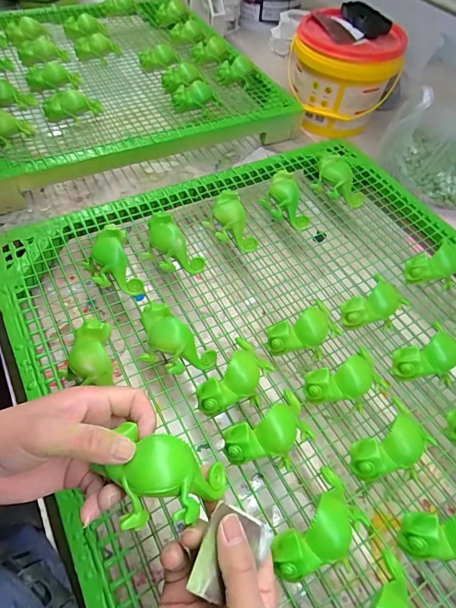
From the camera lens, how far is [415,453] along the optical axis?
13.79 inches

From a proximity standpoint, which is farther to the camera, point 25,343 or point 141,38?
point 141,38

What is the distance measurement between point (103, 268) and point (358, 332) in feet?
1.05

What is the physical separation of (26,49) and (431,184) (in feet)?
2.60

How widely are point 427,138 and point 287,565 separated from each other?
693 millimetres

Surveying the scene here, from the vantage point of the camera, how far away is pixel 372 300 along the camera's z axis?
0.44 m

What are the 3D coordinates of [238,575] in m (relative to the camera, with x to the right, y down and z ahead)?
(0.006, 0.158, 0.217)

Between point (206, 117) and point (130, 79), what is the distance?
9.03 inches

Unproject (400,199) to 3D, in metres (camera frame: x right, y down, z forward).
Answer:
(0.277, -0.168, 0.598)

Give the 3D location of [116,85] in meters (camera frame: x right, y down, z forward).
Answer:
(-0.227, -0.447, 0.763)

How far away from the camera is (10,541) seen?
0.32 meters

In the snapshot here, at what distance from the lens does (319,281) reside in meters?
0.51

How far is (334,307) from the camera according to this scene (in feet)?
1.58

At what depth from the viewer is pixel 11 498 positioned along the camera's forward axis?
252 millimetres

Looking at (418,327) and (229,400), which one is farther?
(418,327)

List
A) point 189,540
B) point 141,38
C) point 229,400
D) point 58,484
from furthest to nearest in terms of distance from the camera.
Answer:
point 141,38
point 229,400
point 58,484
point 189,540

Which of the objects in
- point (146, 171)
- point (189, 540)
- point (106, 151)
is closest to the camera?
point (189, 540)

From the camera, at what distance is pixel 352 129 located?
771 millimetres

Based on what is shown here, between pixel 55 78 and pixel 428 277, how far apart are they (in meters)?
0.70

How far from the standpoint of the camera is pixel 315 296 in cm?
49.1

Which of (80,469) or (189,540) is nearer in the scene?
(189,540)

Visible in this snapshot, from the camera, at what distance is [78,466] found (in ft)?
0.91

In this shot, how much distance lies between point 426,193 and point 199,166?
40.8 cm
